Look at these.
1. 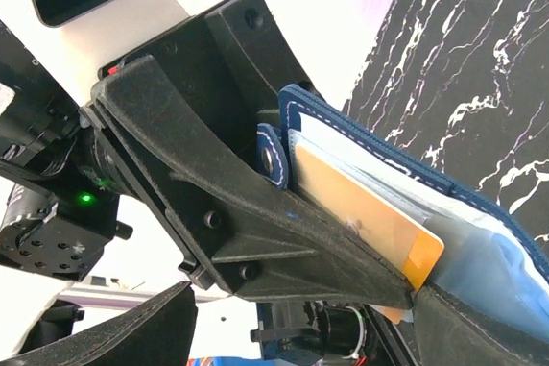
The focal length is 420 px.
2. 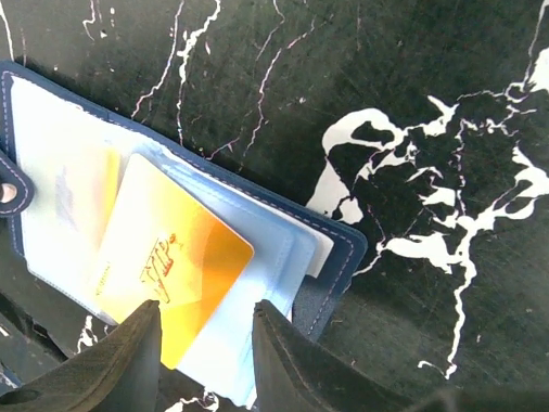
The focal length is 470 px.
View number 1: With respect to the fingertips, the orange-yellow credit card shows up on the right side of the frame.
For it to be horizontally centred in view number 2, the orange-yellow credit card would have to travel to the right.
